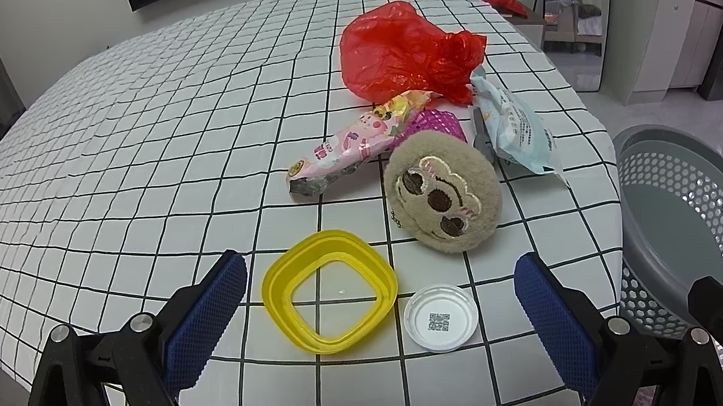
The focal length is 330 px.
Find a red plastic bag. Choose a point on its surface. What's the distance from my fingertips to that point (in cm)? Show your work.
Where the fingertips would meet: at (381, 247), depth ~ 13.1 cm
Red plastic bag: at (394, 52), depth ~ 29.1 cm
Ahead = object depth - fingertip depth = 29.1 - 13.1 = 16.0 cm
Right of the fingertips ~ 1.2 cm
Down from the fingertips ~ -13.2 cm
Distance = sqrt(ahead**2 + right**2 + down**2) = sqrt(16.0**2 + 1.2**2 + (-13.2)**2) = 20.8 cm
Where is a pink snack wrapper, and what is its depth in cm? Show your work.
Position in the image: (376, 128)
Edge pixels: (289, 190), (431, 92)
Size in pixels = sqrt((431 - 289)**2 + (190 - 92)**2) = 173 px
Actual size ~ 11.9 cm
Distance from the camera = focal length * actual size / size in pixels = 330 * 11.9 / 173 = 22.7 cm
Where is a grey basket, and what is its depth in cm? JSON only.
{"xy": [663, 192], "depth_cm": 33.9}
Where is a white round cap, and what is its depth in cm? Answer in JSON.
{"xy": [439, 318], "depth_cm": 17.2}
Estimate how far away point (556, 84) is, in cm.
32.8
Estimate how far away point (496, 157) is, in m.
0.257
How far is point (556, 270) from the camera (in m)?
0.182
